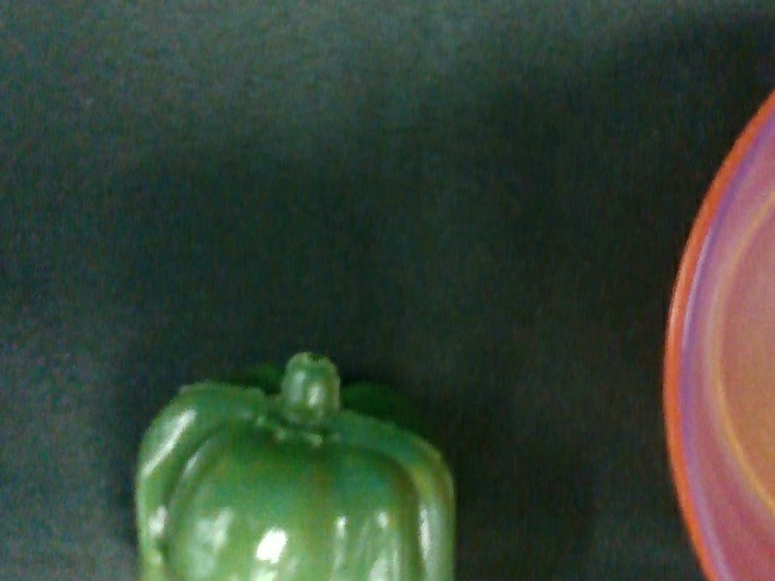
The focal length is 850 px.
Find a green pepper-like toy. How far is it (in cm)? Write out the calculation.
Position in the image: (288, 497)
Edge pixels: (136, 478), (451, 478)
Size in the image = 451 - 136 = 315 px
Physical size: about 4.9 cm
Depth = focal length * physical size / size in the image = 850 * 4.9 / 315 = 13.2 cm
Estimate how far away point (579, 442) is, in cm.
16.2
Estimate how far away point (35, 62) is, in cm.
16.3
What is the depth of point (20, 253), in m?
0.163
